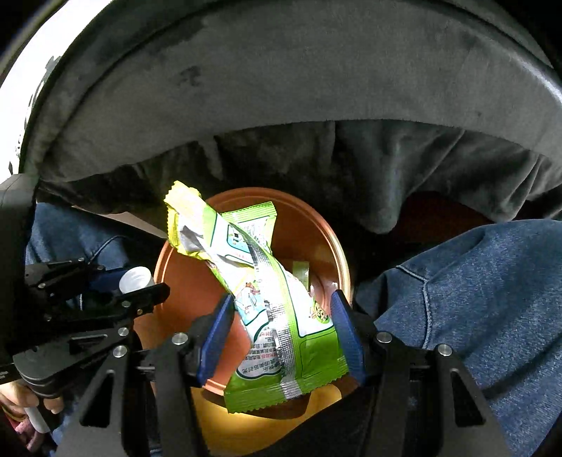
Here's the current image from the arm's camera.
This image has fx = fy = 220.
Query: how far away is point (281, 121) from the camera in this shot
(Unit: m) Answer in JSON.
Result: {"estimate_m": 0.142}
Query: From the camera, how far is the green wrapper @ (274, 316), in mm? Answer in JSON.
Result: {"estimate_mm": 101}
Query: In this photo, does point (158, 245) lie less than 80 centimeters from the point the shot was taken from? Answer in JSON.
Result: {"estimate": true}
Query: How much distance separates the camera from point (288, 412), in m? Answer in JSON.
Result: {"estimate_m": 0.264}
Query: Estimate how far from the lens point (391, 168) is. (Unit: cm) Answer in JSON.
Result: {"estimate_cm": 14.9}
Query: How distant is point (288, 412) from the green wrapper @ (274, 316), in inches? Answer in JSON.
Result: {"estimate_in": 11.1}
